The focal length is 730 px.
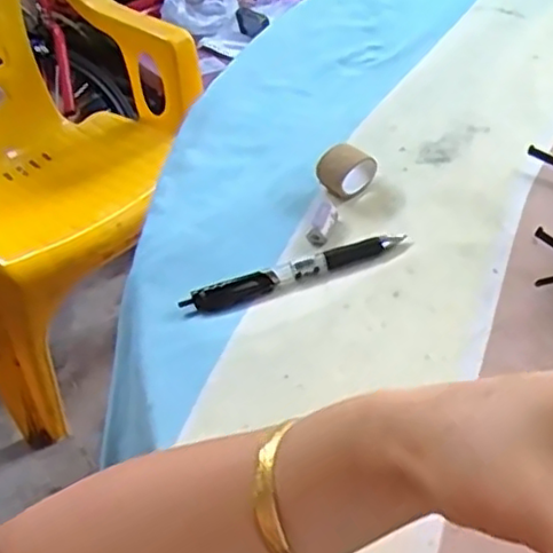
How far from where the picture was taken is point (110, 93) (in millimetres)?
2233

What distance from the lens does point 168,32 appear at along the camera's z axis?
136.0cm

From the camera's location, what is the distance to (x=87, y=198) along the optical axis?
4.884 ft

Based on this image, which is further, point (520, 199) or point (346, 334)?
point (520, 199)

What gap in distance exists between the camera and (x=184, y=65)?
55.12 inches

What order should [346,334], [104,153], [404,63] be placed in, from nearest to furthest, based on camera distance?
[346,334] → [404,63] → [104,153]

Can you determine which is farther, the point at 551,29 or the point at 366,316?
the point at 551,29

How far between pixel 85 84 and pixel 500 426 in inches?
84.51

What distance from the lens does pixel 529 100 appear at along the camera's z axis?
0.574 metres

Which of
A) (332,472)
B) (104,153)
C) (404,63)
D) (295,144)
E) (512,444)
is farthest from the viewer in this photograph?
(104,153)

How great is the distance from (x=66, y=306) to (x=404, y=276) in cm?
134.4

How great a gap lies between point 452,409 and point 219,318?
23.7 centimetres

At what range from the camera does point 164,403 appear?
0.418 meters

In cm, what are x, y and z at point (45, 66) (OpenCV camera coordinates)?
(-64.2, -58.4, 204.9)

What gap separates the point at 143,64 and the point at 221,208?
3.315ft

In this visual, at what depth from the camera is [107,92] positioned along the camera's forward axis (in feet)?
7.307

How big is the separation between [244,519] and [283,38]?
21.36 inches

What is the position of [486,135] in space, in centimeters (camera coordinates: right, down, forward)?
(16.1, -10.8, 55.1)

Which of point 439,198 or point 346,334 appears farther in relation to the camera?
point 439,198

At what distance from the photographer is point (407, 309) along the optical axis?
434 mm

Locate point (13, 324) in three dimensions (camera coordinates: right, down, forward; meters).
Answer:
(-0.456, 0.082, 1.315)

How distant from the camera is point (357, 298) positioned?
0.441 metres

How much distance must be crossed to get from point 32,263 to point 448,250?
3.083 ft
